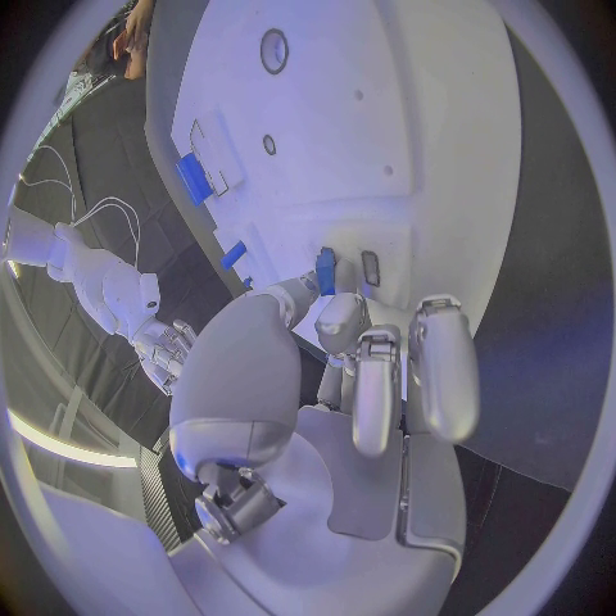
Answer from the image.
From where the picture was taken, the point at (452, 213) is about 6 cm away.
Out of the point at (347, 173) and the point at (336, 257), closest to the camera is the point at (347, 173).
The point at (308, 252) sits 15 cm from the camera.
